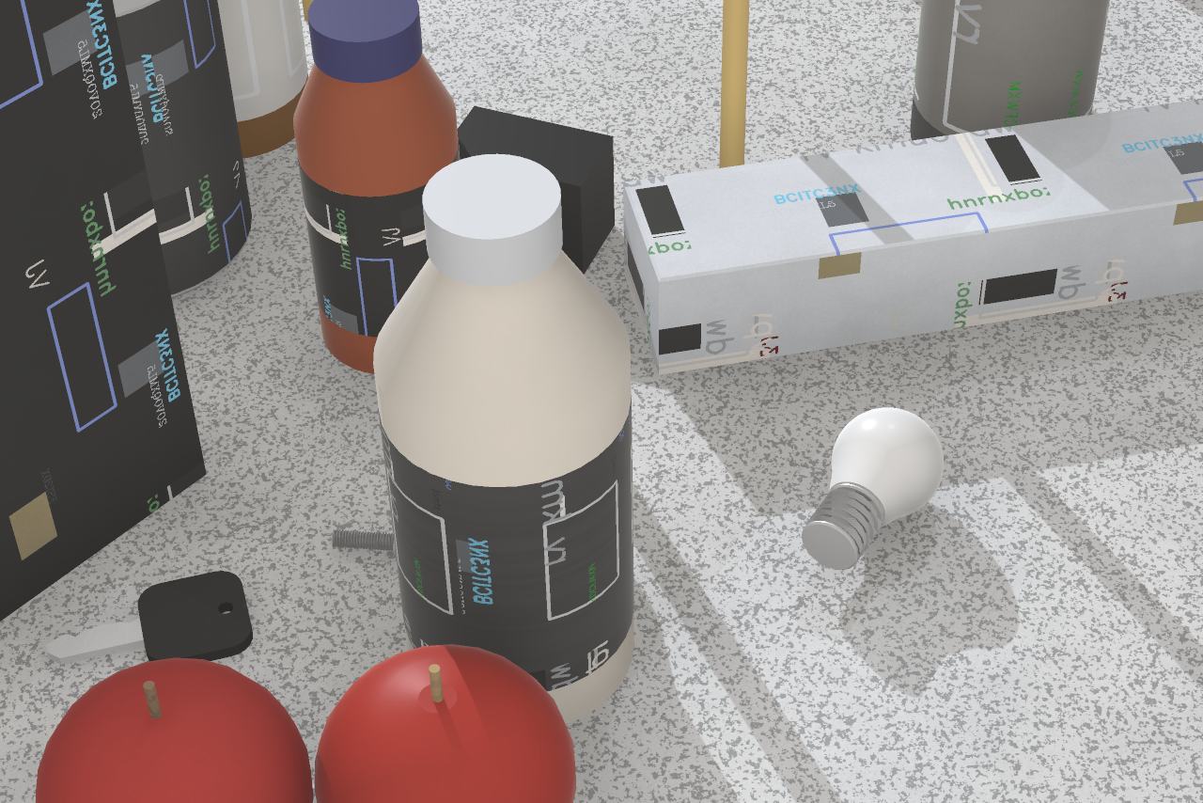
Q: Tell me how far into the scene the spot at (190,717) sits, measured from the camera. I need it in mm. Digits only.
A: 490
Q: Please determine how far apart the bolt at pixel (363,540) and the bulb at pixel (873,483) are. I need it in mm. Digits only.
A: 138
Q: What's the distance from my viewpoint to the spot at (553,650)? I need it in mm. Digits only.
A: 539
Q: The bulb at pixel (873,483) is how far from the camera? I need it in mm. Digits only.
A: 587
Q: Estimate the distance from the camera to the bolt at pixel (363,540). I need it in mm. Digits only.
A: 601
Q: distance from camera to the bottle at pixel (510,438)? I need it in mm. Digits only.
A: 488
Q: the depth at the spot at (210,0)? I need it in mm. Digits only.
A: 639
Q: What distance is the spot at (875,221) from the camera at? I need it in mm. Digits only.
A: 646
